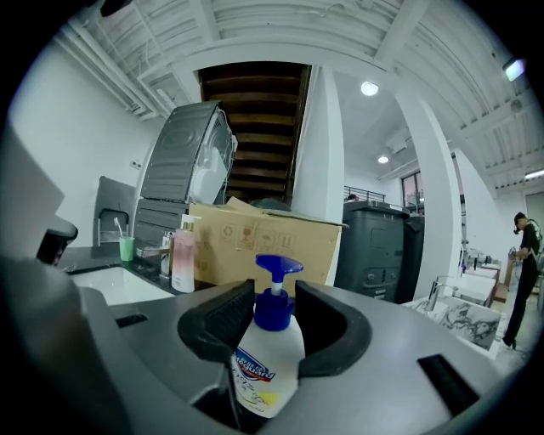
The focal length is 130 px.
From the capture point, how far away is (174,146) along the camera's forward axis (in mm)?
717

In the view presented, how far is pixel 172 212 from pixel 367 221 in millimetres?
1241

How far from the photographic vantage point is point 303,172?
153.8 cm

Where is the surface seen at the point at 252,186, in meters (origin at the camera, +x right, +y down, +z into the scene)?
(-0.402, -0.593, 2.308)

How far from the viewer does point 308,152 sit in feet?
4.193

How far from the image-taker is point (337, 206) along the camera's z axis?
2.053 ft

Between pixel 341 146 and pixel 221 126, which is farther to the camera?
pixel 221 126

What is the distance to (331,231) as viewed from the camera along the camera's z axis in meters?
0.376

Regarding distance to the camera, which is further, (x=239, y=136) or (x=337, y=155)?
(x=239, y=136)

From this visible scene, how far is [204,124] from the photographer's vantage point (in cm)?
73.2

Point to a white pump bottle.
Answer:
(269, 361)

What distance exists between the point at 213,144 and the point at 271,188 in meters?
1.517

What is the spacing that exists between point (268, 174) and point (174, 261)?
199.1cm

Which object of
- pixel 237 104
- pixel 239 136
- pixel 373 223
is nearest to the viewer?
pixel 373 223

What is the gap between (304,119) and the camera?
1618 mm

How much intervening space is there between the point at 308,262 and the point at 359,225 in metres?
0.574

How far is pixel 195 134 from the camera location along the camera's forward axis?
725 millimetres

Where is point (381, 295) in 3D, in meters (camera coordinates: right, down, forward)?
(0.733, 0.528, 0.653)

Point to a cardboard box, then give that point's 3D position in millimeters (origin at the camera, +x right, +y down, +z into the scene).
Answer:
(272, 246), at (-7, 86, 383)
